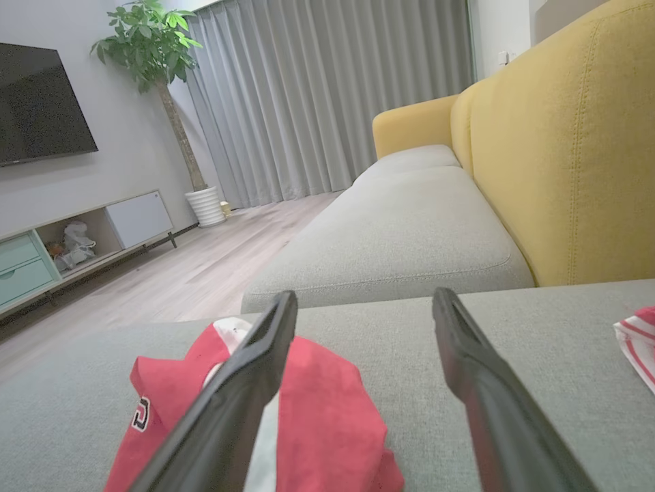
From the viewpoint of this photo, the garment near (325, 403) is 18.1 cm away.
The camera is separated from the surface at (558, 385) by 21.4 cm.
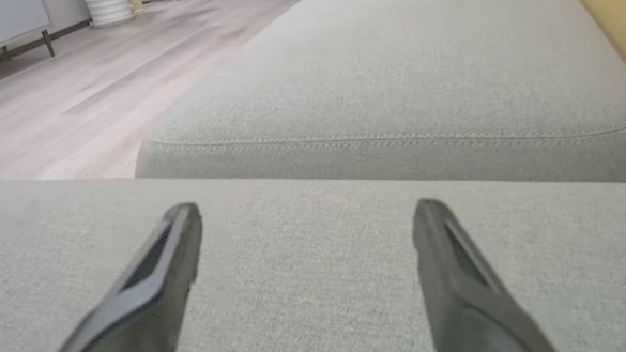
From the viewpoint of this photo, the surface at (5, 109) is 203.3 cm away.
The camera is separated from the surface at (604, 202) by 29.8 cm.
